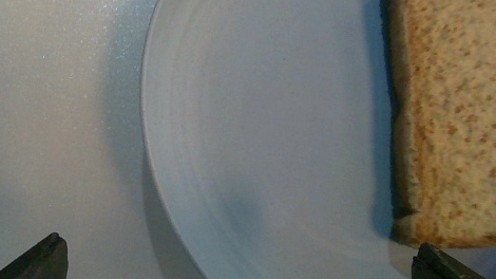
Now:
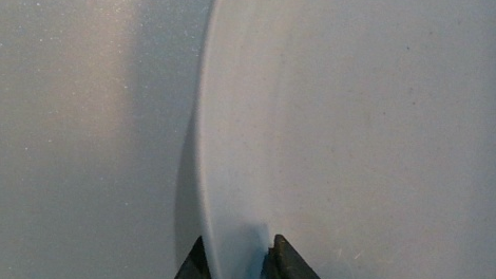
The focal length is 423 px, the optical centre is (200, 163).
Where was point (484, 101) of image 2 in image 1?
[369, 112]
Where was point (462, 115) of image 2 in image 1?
[356, 122]
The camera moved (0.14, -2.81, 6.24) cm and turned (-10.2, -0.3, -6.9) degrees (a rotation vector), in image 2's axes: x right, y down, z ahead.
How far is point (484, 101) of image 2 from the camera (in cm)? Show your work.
Match in image 1: (369, 112)
Lens distortion: small
Corrected for the turn = (369, 112) rotated by (10.2, 0.3, 6.9) degrees = (387, 55)
Shift in x = 387 − 484 = -97 px
Pixels from centre = 387 − 200 = 187 px
Depth = (focal length × move right − pixels from centre × move ahead) / shift = (423 × 0.14 − 187 × 6.24) / (-97) = (59.22 − 1166.88) / (-97) = -1107.66 / (-97) = 11.4 cm
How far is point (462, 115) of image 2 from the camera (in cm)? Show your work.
Match in image 1: (356, 122)
Lens distortion: small
Corrected for the turn = (356, 122) rotated by (10.2, 0.3, 6.9) degrees = (372, 64)
Shift in x = 372 − 462 = -90 px
Pixels from centre = 372 − 200 = 172 px
Depth = (focal length × move right − pixels from centre × move ahead) / shift = (423 × 0.14 − 172 × 6.24) / (-90) = (59.22 − 1073.28) / (-90) = -1014.06 / (-90) = 11.3 cm
